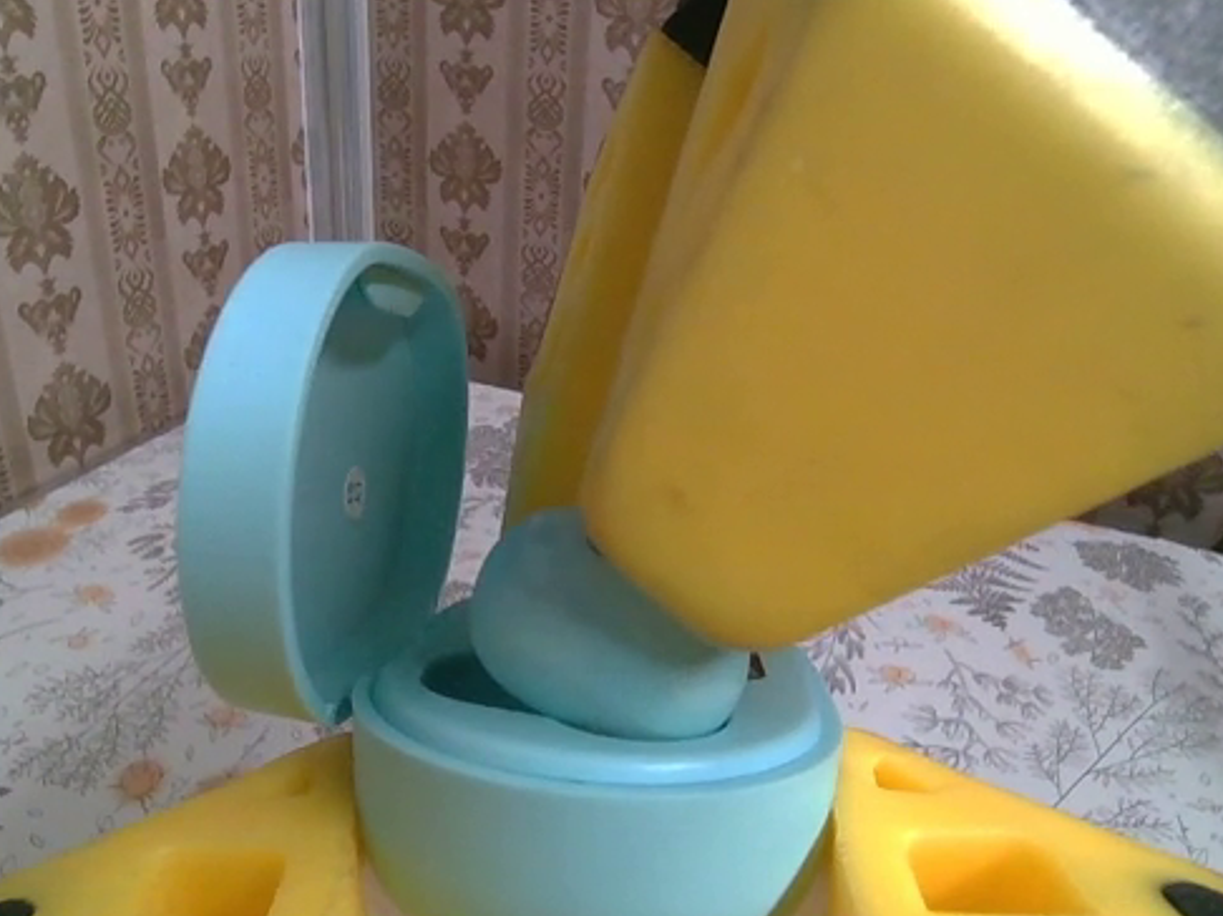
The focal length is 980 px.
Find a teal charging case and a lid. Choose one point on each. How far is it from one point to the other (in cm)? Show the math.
Teal charging case: pixel (569, 854), depth ≈ 6.2 cm
Lid: pixel (323, 469), depth ≈ 8.4 cm
Gap across the image ≈ 3.2 cm
Depth gap = 8.4 − 6.2 = 2.2 cm
Total distance = √(gap across the image² + depth gap²) = √(3.2² + 2.2²) = 3.9 cm
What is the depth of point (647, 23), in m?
0.708
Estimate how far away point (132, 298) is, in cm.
69.1
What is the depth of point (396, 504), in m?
0.100
